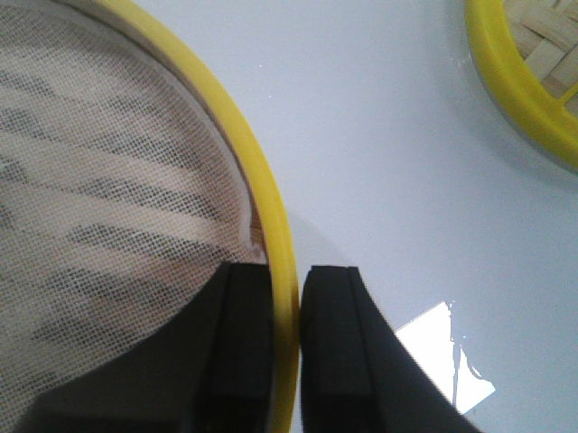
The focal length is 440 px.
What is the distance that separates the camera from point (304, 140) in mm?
254

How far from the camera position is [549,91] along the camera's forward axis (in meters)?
0.254

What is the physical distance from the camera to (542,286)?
0.252 meters

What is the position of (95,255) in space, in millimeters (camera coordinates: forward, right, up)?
(142, -62, -19)

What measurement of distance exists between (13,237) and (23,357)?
0.038 metres

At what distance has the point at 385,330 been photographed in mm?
87

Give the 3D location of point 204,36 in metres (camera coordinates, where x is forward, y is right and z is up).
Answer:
(0.260, -0.050, 0.093)

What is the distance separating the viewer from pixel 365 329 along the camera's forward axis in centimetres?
8.7

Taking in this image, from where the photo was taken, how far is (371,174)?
0.254 m

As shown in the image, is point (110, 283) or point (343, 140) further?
point (343, 140)

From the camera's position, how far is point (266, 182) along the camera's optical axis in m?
0.105

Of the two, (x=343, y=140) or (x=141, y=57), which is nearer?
(x=141, y=57)

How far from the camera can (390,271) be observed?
24.4 centimetres

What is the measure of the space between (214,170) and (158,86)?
0.110 feet

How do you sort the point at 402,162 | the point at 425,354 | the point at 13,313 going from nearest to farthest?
the point at 13,313
the point at 425,354
the point at 402,162

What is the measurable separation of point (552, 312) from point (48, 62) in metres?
0.271

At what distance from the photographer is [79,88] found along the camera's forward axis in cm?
14.8

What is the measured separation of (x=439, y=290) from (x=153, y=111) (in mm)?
179

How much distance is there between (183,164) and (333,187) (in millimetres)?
120

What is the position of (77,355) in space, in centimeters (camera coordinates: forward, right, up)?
(13.6, -6.5, -4.9)

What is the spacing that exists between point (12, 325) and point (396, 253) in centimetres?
18.1

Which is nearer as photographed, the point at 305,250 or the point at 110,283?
the point at 110,283

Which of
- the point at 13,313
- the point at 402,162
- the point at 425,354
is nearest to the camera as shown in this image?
the point at 13,313
